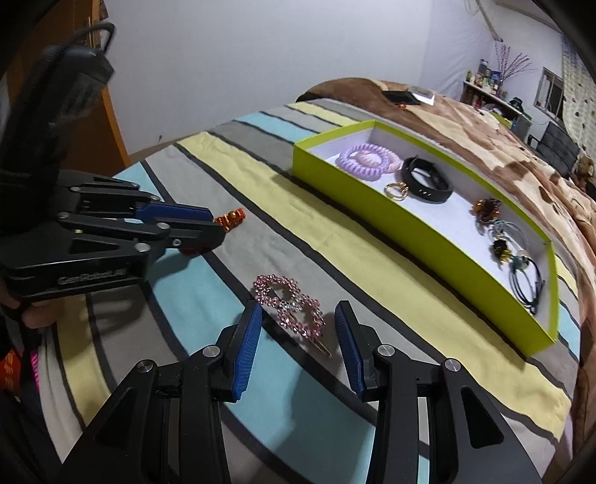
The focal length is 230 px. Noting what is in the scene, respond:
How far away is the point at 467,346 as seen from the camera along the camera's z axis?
0.360 feet

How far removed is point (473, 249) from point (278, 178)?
194mm

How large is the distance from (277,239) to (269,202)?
0.136 feet

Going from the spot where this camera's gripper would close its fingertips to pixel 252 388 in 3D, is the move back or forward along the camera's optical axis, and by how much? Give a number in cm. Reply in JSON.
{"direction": "back", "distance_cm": 2.9}

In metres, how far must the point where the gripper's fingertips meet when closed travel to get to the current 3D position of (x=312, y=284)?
0.021

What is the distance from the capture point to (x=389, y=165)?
220 mm

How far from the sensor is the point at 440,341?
114mm

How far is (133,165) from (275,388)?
30.6 cm

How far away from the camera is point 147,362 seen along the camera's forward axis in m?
0.063

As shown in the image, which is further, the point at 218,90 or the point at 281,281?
the point at 218,90

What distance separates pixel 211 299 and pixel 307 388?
2.98 inches

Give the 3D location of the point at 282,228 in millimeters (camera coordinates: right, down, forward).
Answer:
(-10, -16, 168)

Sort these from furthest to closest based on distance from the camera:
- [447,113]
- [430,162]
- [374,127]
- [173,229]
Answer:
[447,113], [374,127], [430,162], [173,229]

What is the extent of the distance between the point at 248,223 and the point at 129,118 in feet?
4.996

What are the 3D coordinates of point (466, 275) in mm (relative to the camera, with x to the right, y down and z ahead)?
(114, 17, 122)

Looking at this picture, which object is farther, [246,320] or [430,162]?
[430,162]

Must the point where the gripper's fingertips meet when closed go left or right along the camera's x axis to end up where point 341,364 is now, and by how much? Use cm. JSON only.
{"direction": "right", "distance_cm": 2.3}

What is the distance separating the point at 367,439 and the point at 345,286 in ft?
0.304

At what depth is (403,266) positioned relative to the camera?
0.148 m

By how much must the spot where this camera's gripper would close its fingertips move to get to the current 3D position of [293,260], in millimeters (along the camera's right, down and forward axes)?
(-3, -30, 21)

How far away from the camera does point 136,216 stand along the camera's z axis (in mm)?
125

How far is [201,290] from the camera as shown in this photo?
0.134 meters

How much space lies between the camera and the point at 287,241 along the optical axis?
0.160 metres

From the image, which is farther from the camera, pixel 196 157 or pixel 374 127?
pixel 374 127

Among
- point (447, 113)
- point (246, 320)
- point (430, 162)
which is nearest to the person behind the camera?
point (246, 320)

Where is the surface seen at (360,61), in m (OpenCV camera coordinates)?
(0.449, -1.323, 1.151)

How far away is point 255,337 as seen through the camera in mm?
103
